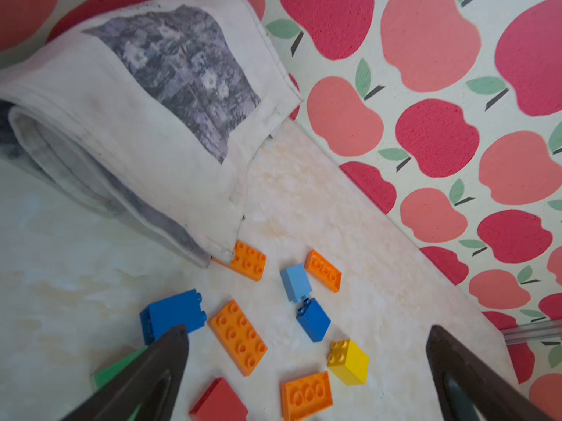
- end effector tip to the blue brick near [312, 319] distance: 24 centimetres
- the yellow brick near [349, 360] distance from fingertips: 26 centimetres
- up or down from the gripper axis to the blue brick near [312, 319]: down
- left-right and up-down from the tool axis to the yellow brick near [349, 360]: 5 centimetres to the right; 22 centimetres down
